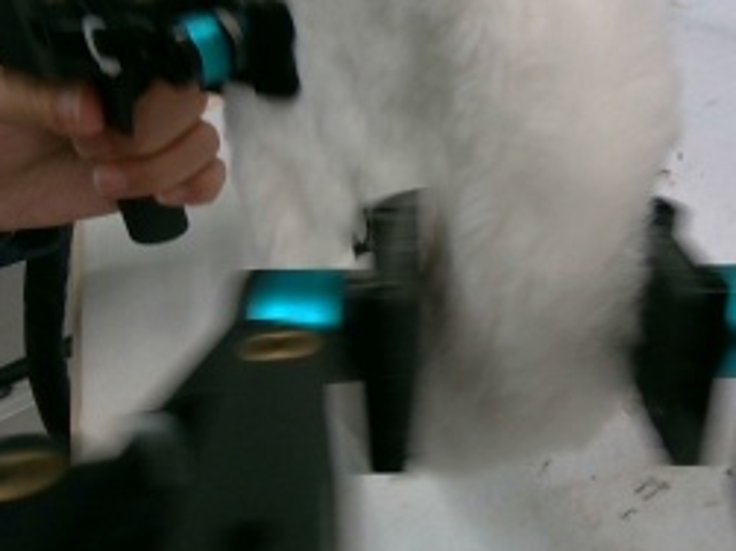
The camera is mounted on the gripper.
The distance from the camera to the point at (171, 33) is 185 mm.
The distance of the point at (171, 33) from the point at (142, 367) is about 156 mm.
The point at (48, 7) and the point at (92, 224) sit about 244 mm from each other.
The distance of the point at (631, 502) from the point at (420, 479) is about 63 mm.
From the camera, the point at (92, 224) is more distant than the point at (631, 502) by 254 mm.
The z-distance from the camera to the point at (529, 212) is 94 mm.
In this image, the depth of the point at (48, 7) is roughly 190 mm.
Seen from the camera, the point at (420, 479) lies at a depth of 196 mm.
